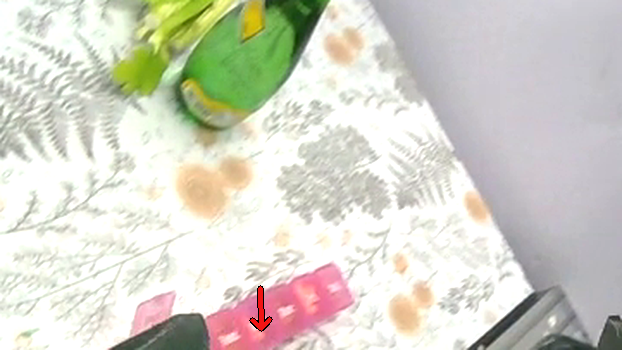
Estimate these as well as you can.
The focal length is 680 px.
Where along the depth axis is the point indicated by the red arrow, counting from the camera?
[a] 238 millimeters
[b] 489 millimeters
b
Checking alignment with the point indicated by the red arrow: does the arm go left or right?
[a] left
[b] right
a
